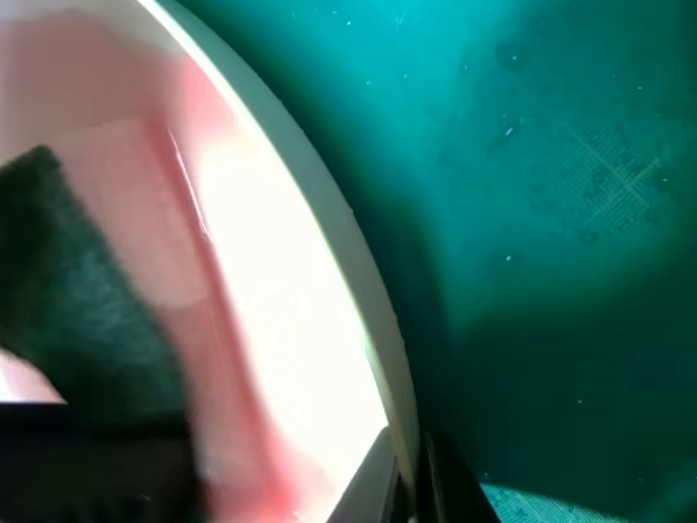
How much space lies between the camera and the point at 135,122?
0.383 feet

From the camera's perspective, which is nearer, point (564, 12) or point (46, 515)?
point (564, 12)

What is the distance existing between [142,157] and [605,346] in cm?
9.8

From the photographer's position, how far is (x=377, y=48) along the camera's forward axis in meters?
0.084

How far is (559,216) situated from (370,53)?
39mm

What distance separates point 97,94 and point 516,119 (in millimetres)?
91

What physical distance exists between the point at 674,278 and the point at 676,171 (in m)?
0.015

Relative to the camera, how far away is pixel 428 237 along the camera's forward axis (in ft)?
0.291

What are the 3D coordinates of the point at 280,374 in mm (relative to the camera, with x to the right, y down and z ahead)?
(-14, 24, 115)

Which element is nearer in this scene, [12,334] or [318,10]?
[318,10]

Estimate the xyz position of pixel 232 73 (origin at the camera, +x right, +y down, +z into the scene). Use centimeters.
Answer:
(-2.0, -3.3, 9.7)

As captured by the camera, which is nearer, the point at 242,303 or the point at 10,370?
the point at 242,303

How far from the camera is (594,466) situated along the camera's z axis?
0.083 m

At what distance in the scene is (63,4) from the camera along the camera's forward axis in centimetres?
11.8

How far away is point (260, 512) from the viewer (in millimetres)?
128

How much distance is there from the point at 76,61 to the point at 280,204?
59 millimetres

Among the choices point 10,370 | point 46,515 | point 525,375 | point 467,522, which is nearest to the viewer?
point 467,522

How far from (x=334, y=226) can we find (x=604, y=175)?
0.044 meters

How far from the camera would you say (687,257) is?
0.223 ft

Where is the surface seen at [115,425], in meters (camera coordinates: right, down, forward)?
(-0.050, 0.035, 0.122)

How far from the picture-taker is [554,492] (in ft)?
0.290

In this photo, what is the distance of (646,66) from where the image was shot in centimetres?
6.5

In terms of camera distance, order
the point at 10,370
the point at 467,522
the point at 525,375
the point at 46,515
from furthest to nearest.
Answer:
1. the point at 10,370
2. the point at 46,515
3. the point at 525,375
4. the point at 467,522
